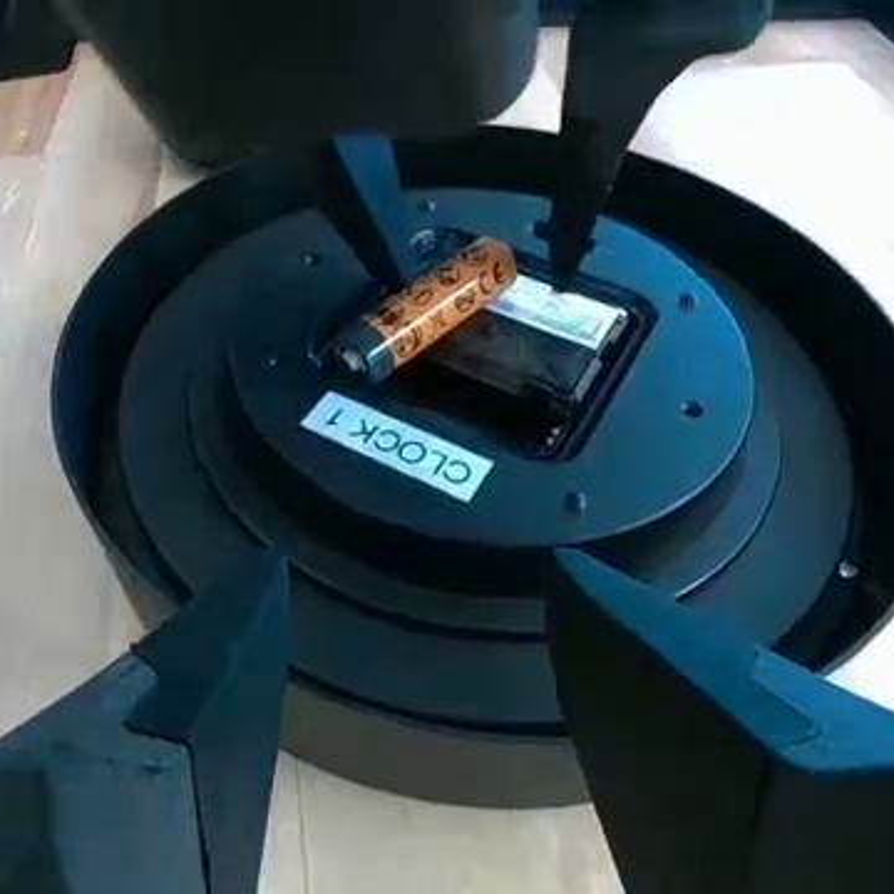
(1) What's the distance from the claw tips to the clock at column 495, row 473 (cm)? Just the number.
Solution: 6.1
